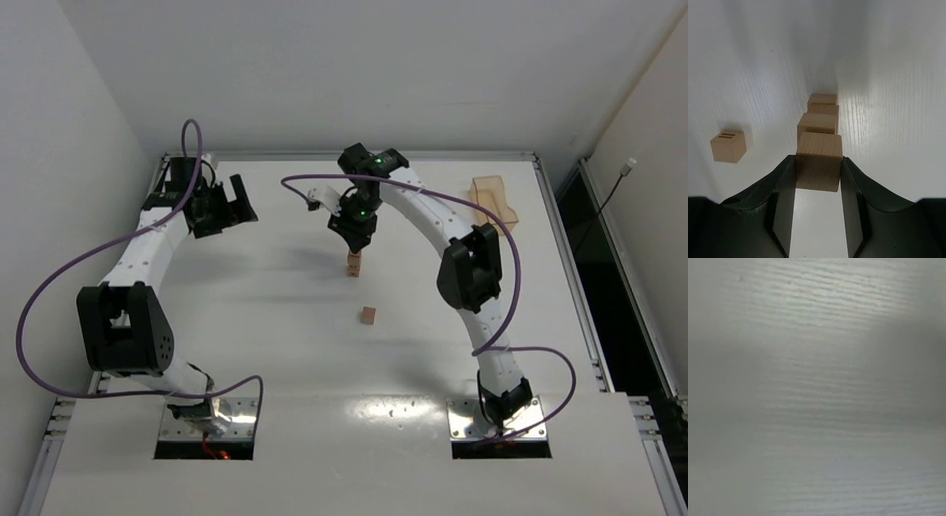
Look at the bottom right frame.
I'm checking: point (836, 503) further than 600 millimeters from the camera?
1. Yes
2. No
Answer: 2
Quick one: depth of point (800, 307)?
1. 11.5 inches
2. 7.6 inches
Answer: 1
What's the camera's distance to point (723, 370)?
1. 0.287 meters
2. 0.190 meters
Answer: 1
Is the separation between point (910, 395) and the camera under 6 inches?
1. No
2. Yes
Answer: 1
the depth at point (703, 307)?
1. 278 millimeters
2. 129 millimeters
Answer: 1
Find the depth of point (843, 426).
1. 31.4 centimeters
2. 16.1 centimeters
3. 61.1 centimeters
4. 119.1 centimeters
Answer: 1
